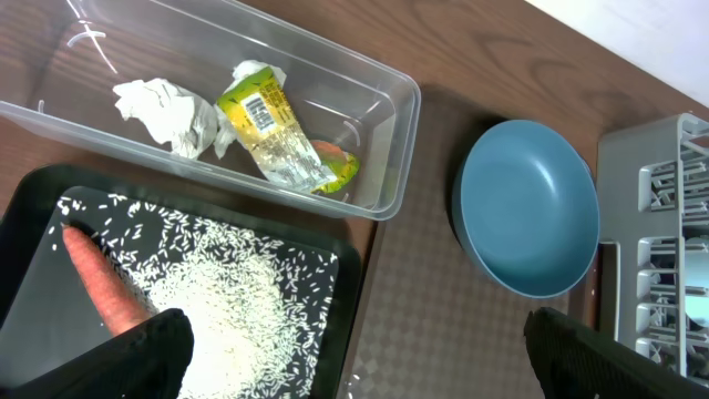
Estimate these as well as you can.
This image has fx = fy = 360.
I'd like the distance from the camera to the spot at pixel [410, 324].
0.385 meters
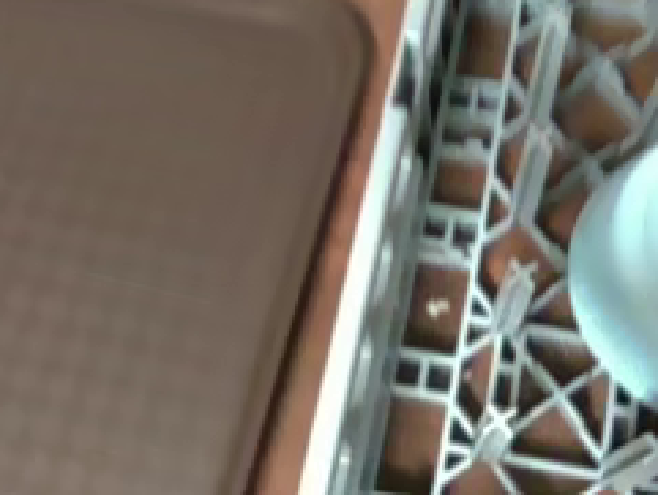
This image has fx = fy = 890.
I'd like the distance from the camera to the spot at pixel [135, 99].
0.455 meters
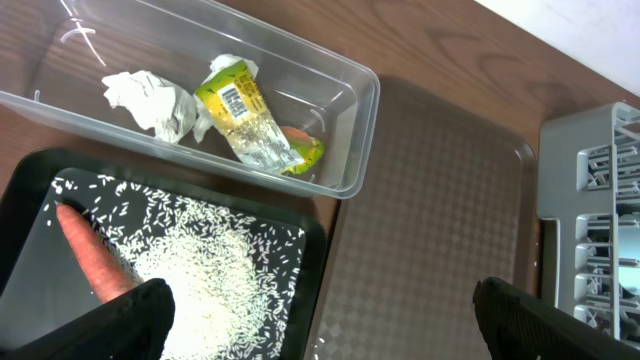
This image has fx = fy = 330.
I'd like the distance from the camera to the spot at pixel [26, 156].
0.290 meters
